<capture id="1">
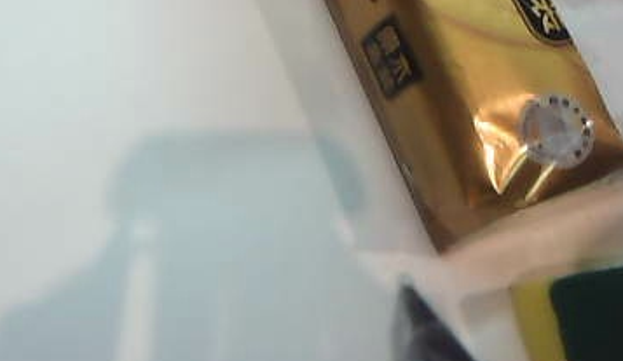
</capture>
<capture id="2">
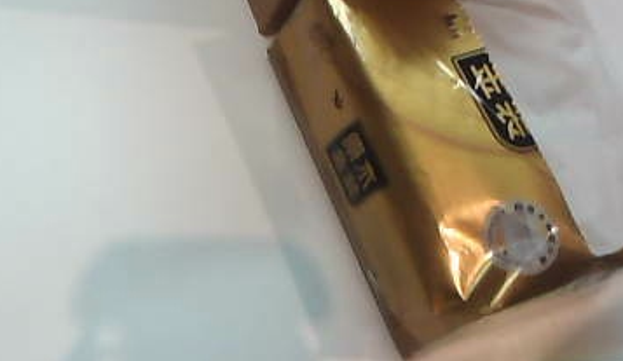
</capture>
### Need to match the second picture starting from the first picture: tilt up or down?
Up.

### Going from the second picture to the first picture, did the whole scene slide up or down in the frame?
Up.

